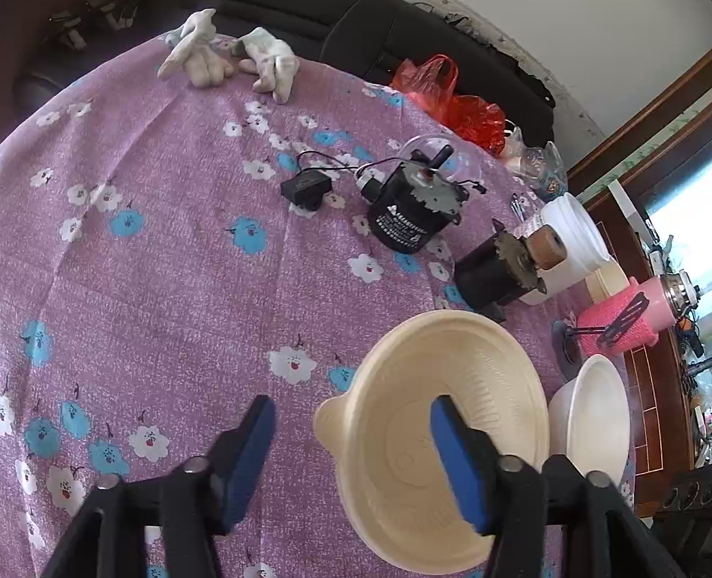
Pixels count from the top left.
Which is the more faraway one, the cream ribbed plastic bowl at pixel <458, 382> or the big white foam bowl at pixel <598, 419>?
the big white foam bowl

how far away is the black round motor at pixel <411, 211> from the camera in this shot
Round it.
22 centimetres

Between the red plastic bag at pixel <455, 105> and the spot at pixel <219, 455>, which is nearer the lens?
the spot at pixel <219, 455>

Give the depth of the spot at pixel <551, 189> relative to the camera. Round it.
94 centimetres

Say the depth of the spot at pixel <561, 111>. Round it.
119 centimetres

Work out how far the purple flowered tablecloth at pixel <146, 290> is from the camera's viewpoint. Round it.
15 centimetres

